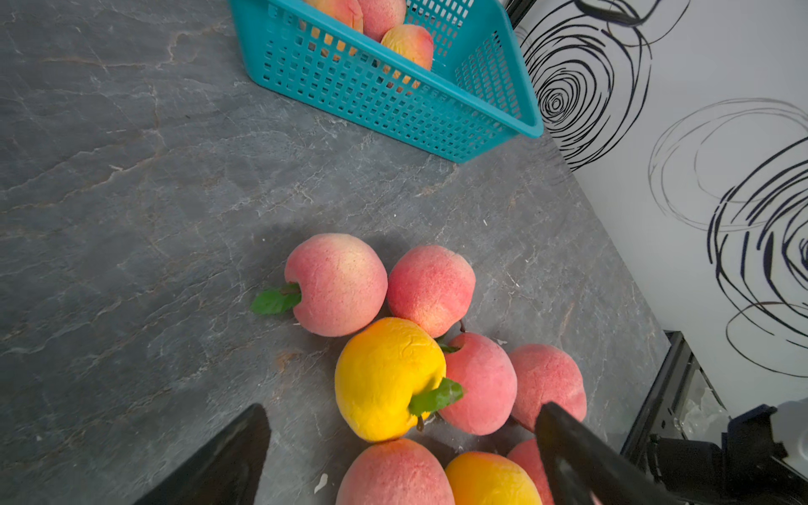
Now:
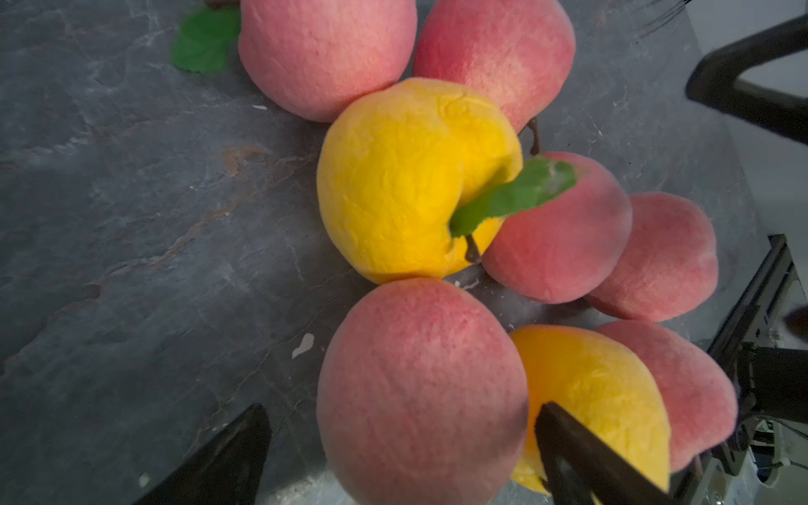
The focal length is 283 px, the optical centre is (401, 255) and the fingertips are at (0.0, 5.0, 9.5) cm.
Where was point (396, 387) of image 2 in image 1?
out of view
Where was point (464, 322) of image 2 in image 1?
[414, 473]
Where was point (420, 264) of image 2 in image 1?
[392, 434]
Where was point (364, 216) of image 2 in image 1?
[363, 414]
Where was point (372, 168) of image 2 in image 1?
[367, 392]
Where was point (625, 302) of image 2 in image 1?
[533, 424]
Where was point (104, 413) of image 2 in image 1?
out of view
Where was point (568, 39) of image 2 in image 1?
[467, 290]
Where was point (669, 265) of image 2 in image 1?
[552, 401]
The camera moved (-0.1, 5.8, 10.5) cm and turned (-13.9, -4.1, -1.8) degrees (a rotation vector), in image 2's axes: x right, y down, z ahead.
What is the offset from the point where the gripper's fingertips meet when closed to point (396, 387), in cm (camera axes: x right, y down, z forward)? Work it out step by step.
Match in image 1: out of view, so can't triangulate
Depth by eye ≈ 7.6 cm
Right of the camera ≈ -0.2 cm
Down from the camera ≈ 3.3 cm
Offset = (right, down, depth) - fingertips = (-0.2, 3.3, 7.6) - (0.0, 5.0, 9.5) = (-0.2, -1.7, -1.9) cm
Between the fingers? no
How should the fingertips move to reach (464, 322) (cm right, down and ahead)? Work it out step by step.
Match in image 1: (414, 473)
Lens distortion: small, but non-square pixels can throw off triangulation
Depth by eye ≈ 8.2 cm
Right of the camera = (x - centre x) * depth / focal length = (464 - 401) * 8.2 / 283 = 1.8 cm
Down from the camera = (y - centre y) * depth / focal length = (322 - 255) * 8.2 / 283 = 1.9 cm
Offset = (right, down, depth) - fingertips = (1.8, 1.9, 8.2) - (0.0, 5.0, 9.5) = (1.8, -3.1, -1.3) cm
Between the fingers? no
